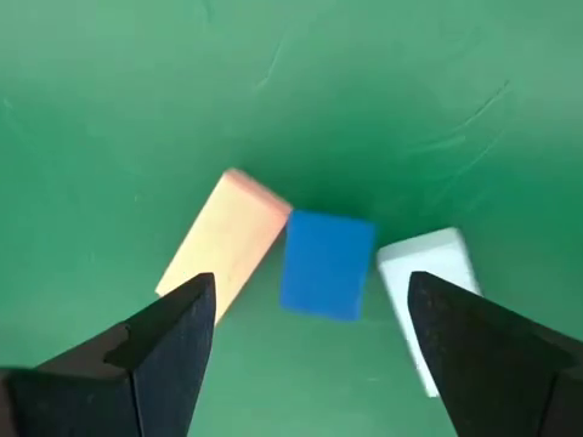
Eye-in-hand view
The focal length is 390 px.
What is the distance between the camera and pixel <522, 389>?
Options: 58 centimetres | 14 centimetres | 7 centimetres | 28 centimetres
7 centimetres
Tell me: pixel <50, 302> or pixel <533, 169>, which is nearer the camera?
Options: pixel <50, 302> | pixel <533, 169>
pixel <533, 169>
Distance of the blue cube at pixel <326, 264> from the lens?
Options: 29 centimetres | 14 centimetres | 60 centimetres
14 centimetres
